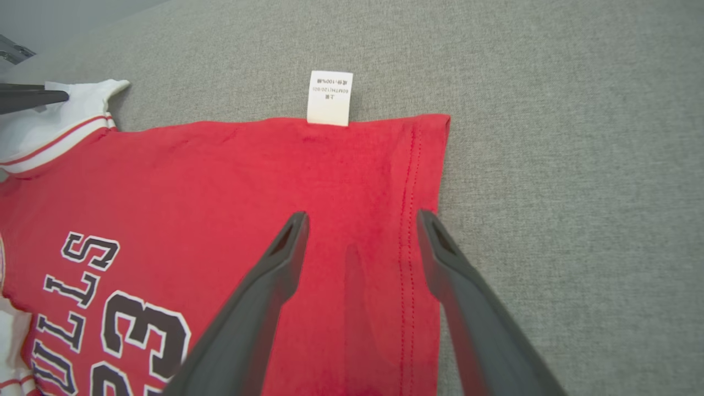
line length pixel column 121, row 127 to the red cloth at column 219, row 176 ... 13.4 cm
depth to the red cloth at column 219, row 176 ... 18.6 cm
front-most of pixel column 121, row 127, the label at column 329, row 98 ... the label at column 329, row 98
closer one (pixel column 163, row 65, pixel column 479, row 115) ... pixel column 479, row 115
